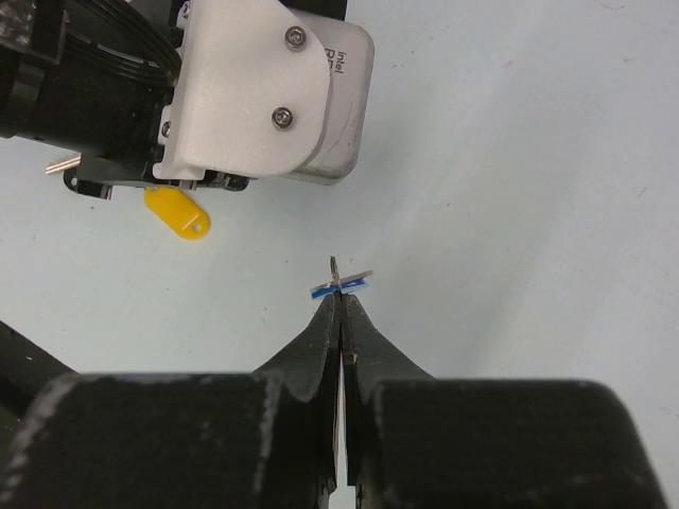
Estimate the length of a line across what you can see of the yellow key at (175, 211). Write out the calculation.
Real span ≈ 2.2 cm
Opposite edges: (166, 222), (188, 198)
Span in the image = √((188 − 166)² + (222 − 198)²) = 33 px
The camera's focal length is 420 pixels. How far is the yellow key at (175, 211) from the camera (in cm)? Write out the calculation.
Distance from the camera = focal length × real span ÷ span in the image = 420 × 2.2 ÷ 33 = 28.0 cm
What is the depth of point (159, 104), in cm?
14.3
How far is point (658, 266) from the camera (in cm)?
25.5
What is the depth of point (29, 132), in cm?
13.7
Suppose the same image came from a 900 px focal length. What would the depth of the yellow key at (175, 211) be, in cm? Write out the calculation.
Distance from the camera = focal length × real span ÷ span in the image = 900 × 2.2 ÷ 33 = 60.0 cm
